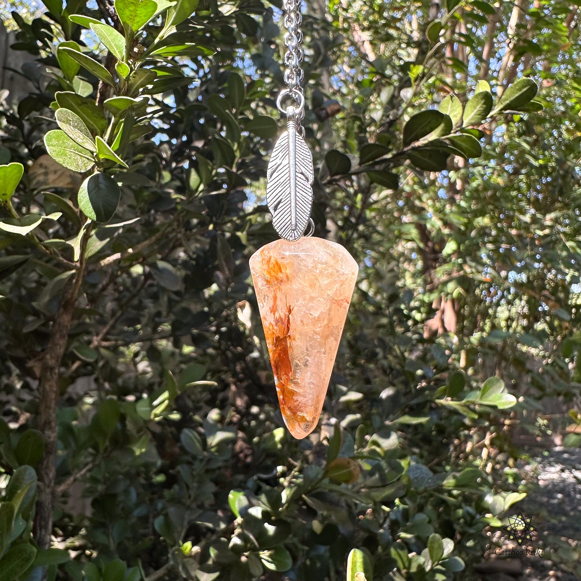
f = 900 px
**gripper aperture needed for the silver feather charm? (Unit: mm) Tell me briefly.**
roughly 9 mm

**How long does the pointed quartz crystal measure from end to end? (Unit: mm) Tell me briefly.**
Roughly 42 mm at its longest.

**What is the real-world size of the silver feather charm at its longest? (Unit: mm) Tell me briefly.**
I'd say 26 mm.

